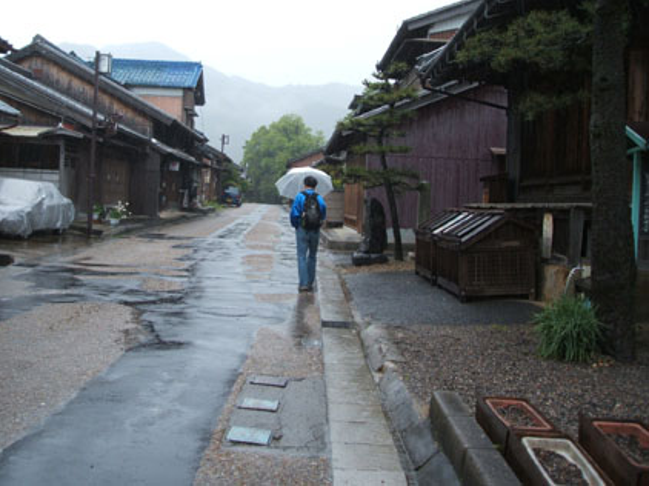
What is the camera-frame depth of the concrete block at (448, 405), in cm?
364.8
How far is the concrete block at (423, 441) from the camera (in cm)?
366.3
